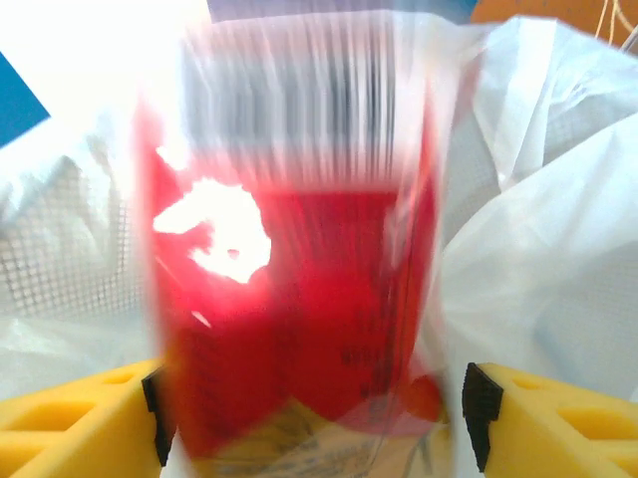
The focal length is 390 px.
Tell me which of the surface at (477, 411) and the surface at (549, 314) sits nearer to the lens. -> surface at (477, 411)
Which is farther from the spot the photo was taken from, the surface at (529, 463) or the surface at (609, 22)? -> surface at (609, 22)
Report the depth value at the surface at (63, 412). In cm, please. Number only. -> 7.2
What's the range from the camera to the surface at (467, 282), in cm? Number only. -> 21.5
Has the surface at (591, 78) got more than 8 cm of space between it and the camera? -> Yes
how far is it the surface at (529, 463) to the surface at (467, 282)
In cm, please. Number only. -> 15.6
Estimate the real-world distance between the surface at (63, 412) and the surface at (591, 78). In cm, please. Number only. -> 18.3
